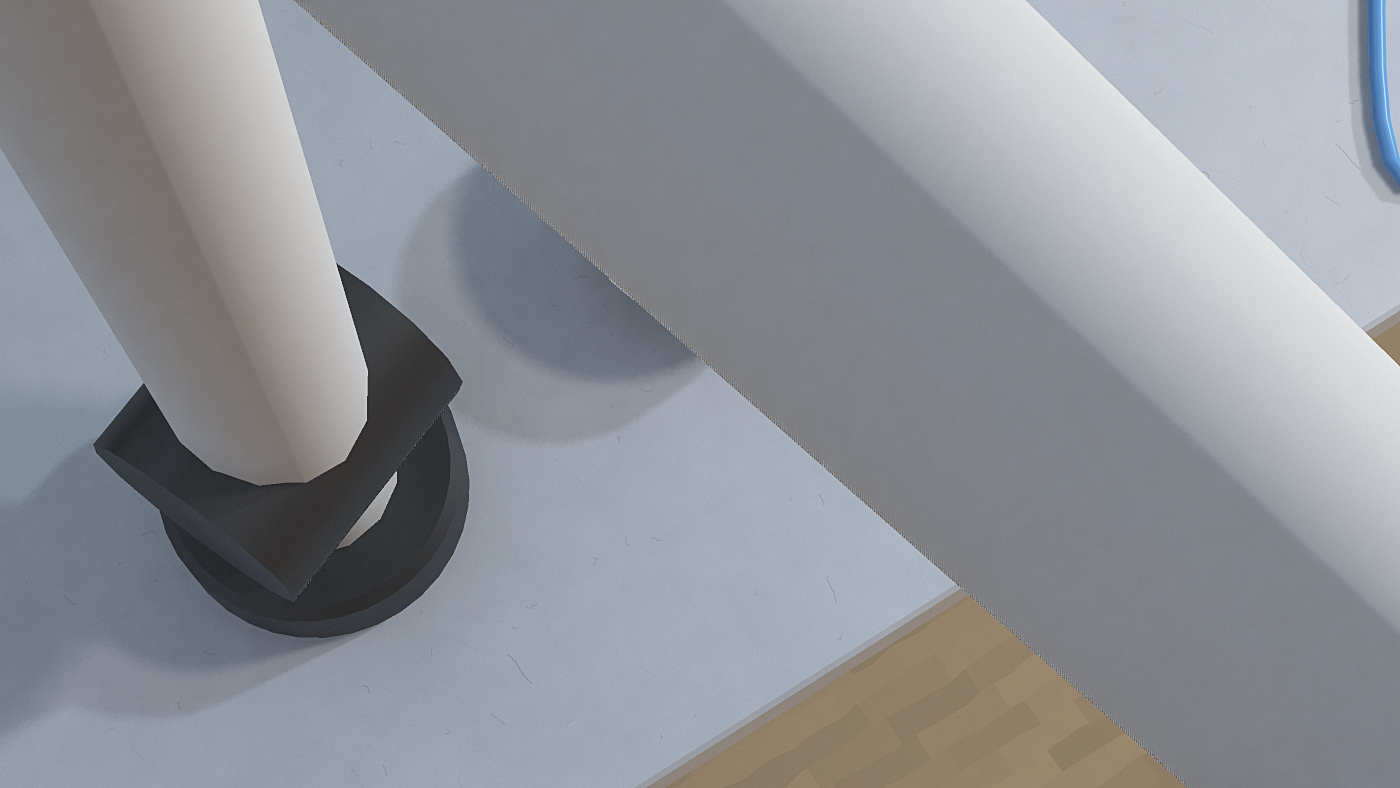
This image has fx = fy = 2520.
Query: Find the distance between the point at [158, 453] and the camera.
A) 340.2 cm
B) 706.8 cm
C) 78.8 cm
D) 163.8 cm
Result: C)
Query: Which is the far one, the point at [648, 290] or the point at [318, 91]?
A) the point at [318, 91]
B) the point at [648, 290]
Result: A)
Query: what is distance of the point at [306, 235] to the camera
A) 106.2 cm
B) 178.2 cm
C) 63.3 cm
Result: C)
